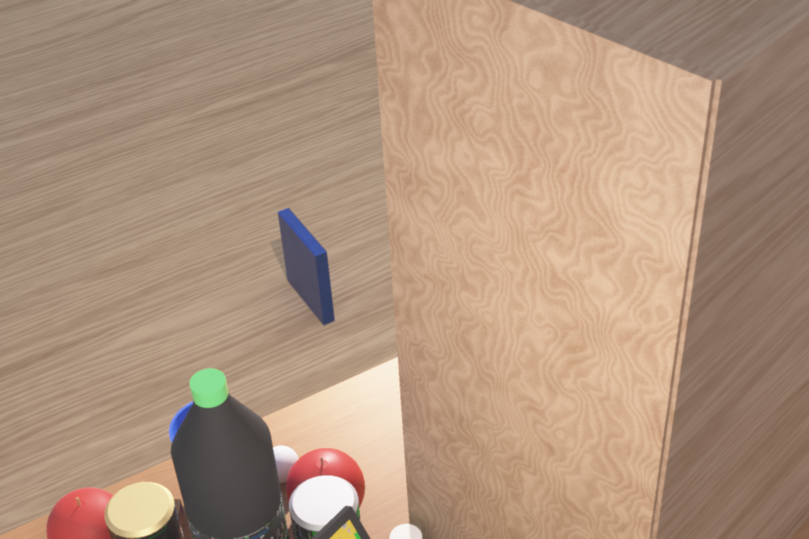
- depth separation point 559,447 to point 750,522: 16 cm
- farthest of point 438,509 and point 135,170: point 135,170
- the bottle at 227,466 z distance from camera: 104 cm
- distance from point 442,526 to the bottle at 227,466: 23 cm
